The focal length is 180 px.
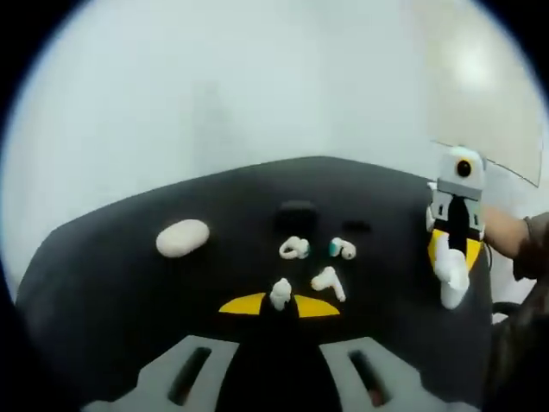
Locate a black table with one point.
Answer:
(128, 283)

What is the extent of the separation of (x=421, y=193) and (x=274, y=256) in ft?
1.35

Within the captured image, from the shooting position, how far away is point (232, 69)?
475 mm

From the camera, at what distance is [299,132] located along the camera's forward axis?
74.4 cm

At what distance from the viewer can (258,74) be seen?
53.7 centimetres

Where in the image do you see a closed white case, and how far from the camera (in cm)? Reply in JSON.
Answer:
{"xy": [182, 237], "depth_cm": 16.6}

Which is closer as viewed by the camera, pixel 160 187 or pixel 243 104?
pixel 160 187

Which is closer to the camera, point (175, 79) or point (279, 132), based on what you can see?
point (175, 79)

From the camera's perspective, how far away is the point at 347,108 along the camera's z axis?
26.93 inches

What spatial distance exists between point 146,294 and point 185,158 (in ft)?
1.53

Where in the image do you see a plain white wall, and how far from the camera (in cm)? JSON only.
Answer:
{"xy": [214, 76], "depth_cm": 45.0}

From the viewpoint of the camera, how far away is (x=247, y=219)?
24.8 cm

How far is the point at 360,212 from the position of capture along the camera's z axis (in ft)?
0.84

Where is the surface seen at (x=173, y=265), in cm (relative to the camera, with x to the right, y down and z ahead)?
(-10.4, 6.0, 15.8)

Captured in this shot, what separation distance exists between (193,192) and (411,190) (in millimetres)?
521

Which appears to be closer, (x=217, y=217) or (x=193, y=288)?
(x=193, y=288)

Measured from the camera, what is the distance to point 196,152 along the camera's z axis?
51.3 centimetres

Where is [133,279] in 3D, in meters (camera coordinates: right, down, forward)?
(-0.143, 0.072, 0.132)

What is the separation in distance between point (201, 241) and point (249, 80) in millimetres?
591

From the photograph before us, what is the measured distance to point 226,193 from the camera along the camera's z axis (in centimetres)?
35.4
